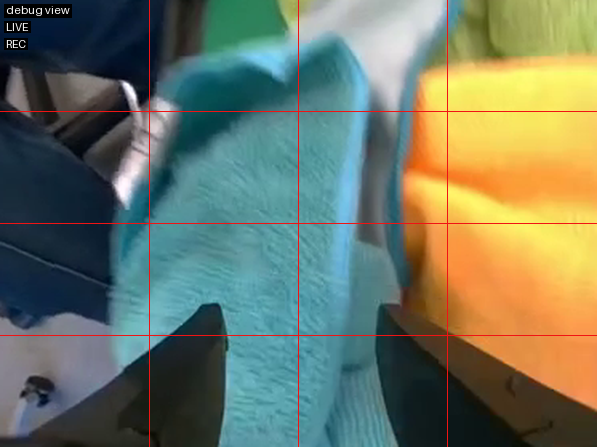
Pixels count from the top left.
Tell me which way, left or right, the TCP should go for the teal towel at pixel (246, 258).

Left

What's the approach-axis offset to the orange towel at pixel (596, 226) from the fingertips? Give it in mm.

39mm

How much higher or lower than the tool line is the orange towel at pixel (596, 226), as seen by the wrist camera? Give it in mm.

10mm up

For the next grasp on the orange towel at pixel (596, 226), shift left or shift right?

Right

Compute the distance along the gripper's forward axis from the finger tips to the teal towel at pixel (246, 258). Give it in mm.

46mm

